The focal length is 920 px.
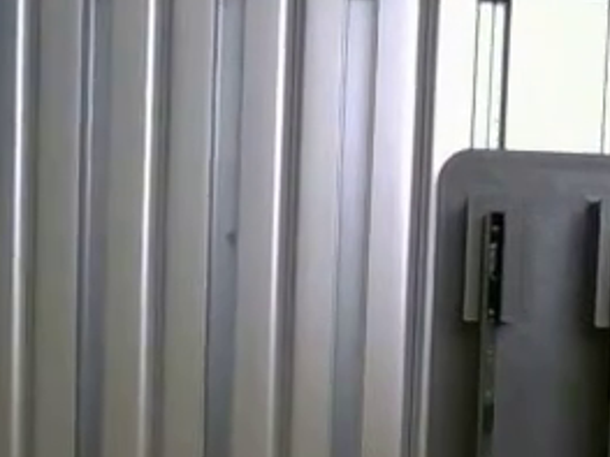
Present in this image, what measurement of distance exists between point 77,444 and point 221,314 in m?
0.061

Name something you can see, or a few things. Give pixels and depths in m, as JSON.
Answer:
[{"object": "ram", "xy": [483, 446], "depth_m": 0.256}, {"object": "ribbed aluminium counter", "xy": [147, 358], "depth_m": 0.291}]

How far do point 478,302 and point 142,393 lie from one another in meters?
0.110

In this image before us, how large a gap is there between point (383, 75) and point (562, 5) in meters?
0.058

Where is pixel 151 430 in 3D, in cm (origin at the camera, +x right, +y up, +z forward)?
(-4.7, -6.3, 29.0)

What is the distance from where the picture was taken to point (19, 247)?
299 millimetres

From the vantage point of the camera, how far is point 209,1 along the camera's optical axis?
0.957 ft

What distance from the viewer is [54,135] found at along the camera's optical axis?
0.979ft

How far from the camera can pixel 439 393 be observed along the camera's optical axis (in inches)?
10.76

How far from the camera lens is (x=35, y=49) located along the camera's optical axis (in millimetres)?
300

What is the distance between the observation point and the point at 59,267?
11.69 inches

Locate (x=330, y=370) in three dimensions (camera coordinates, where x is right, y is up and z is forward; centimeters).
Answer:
(0.8, -4.4, 28.1)

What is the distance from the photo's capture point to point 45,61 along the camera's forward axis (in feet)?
0.983

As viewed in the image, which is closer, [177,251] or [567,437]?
[567,437]

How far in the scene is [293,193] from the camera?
0.938 feet

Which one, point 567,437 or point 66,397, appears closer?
point 567,437

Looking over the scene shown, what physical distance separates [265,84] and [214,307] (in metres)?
0.070
